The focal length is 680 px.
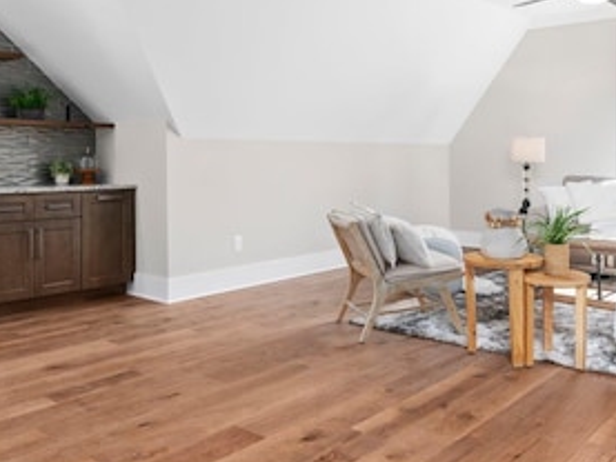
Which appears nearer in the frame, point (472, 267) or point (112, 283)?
point (472, 267)

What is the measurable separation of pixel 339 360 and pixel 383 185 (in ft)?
13.2

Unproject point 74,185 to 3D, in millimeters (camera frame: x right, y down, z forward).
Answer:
(-1884, -379, 5373)

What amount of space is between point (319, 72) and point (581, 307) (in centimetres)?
315

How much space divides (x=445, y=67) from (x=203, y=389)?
4.98 meters

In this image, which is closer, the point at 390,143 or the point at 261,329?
the point at 261,329

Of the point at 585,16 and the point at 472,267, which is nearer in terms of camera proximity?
the point at 472,267

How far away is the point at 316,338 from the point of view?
14.0 feet

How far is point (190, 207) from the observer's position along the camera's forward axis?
213 inches

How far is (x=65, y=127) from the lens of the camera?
18.3ft

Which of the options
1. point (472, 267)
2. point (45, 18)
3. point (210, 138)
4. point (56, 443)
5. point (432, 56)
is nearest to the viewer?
point (56, 443)

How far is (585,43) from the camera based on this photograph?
742cm

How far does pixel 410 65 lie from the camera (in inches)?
265

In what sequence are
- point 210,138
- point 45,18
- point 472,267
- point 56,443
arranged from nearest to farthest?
point 56,443, point 472,267, point 45,18, point 210,138

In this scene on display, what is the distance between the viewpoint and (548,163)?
7767 millimetres

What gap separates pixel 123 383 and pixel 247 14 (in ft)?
9.11

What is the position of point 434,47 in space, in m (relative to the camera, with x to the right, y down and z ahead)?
(1.26, -1.86, 6.75)

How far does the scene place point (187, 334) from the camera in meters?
4.37

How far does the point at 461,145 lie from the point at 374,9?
3.17 m

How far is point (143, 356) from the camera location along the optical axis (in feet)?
12.8

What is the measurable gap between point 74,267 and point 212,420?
8.40 feet

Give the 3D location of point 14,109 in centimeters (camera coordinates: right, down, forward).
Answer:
(-235, -98, 527)

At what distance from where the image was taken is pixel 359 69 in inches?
247
